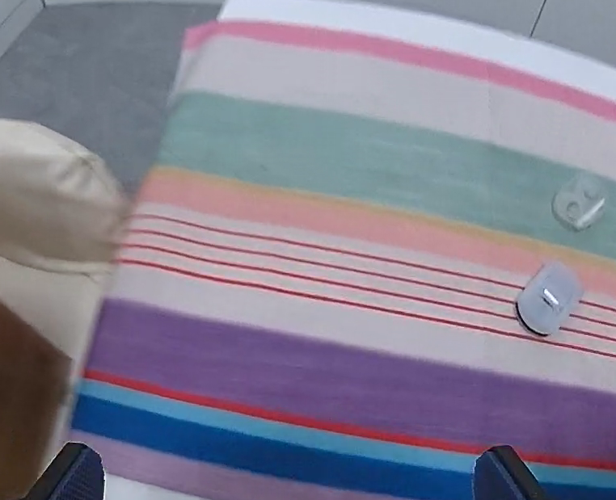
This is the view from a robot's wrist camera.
Q1. What's the front-to-back distance from the spot at column 52, row 195 to the spot at column 575, row 95, relative to the camera? (in cm)
A1. 11.7 centimetres

Q2. Which has the lower depth value, the spot at column 52, row 73 or the spot at column 16, row 379?
A2. the spot at column 16, row 379

Q3. I want to know how far the spot at column 281, row 369 is from the camera. (in cm)
A3. 29.9 centimetres

Q4. What distance is the spot at column 394, row 455 from the camera at? (in cm)
A4. 27.6 centimetres

Q5. Estimate how far from the lens the spot at column 591, row 78 is. (in cm)
A5. 45.2 centimetres

